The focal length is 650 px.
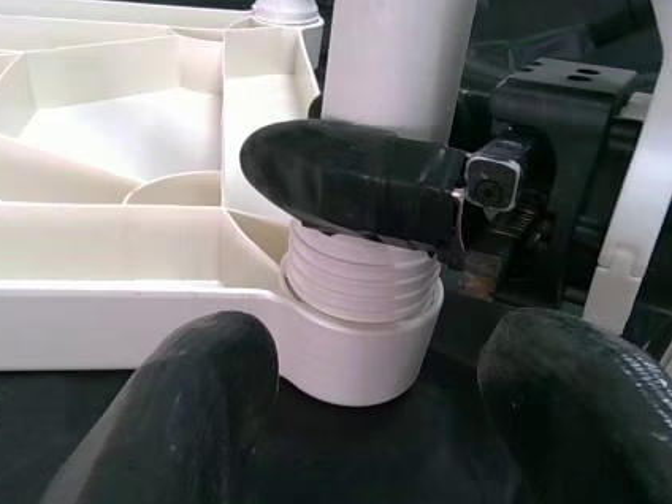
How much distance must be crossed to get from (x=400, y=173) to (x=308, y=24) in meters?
0.308

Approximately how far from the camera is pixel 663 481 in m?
0.058

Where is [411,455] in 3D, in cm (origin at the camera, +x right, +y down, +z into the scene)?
(2.4, 6.6, 20.3)

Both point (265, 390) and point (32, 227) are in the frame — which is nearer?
point (265, 390)

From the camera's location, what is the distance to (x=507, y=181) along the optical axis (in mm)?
139

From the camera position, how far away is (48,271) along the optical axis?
0.728ft

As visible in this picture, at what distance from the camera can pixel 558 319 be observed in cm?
8.6

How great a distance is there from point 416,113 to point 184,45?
26.2 centimetres

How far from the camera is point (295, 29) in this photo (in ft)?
1.377

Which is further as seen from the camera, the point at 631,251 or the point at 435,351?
the point at 435,351

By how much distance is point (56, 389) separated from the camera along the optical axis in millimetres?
205

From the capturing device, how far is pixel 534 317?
0.089 m

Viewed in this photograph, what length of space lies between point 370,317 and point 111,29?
0.288 metres

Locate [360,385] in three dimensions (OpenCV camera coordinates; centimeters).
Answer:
(0.8, 4.5, 21.1)

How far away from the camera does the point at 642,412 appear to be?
64mm

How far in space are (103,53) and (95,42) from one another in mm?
32

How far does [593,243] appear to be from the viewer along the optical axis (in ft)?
0.482

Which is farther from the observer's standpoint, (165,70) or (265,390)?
(165,70)

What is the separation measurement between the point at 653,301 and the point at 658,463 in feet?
0.341

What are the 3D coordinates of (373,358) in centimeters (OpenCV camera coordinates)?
(1.2, 3.5, 20.5)

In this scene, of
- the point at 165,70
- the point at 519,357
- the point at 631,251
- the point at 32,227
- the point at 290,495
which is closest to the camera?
the point at 519,357

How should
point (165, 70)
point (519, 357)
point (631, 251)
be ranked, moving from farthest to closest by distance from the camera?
point (165, 70) → point (631, 251) → point (519, 357)

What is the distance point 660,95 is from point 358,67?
70mm
